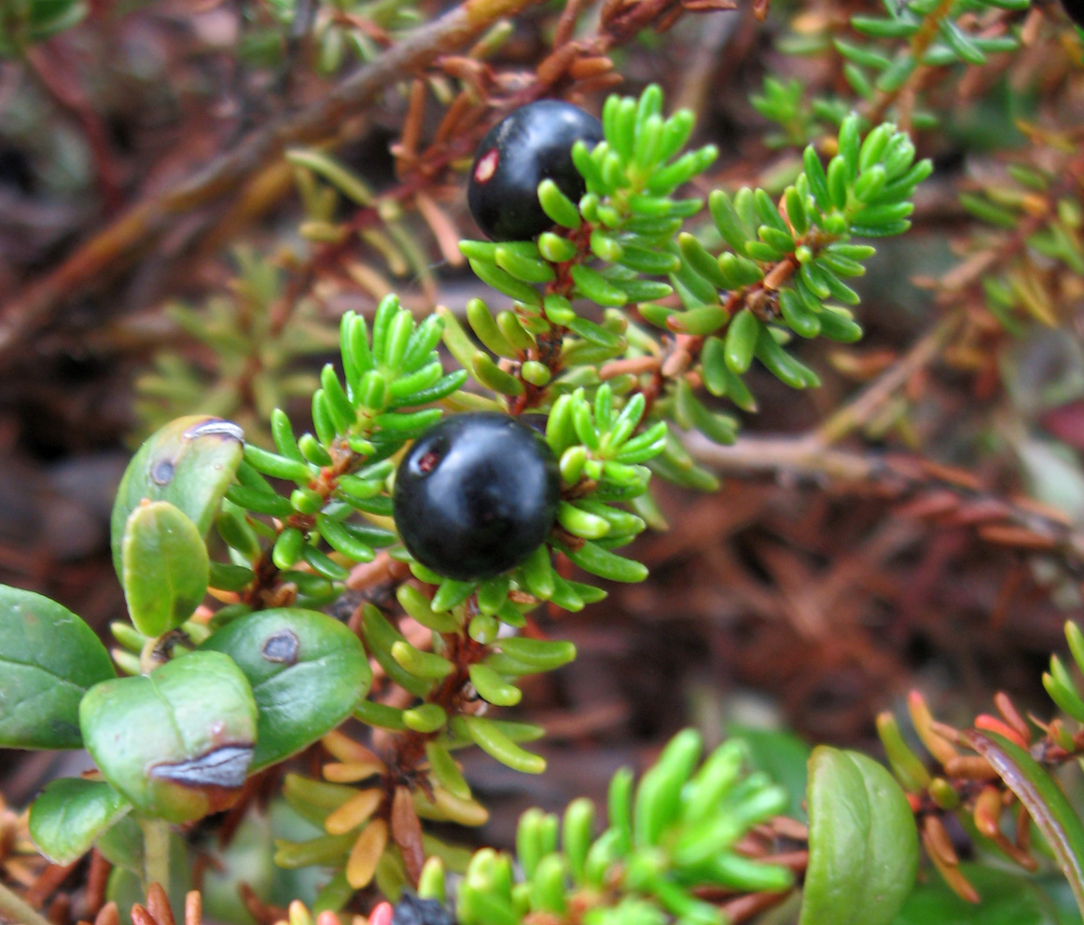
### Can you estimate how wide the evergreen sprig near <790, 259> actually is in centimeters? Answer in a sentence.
From the image, the width of the evergreen sprig near <790, 259> is estimated at 1.0 cm.

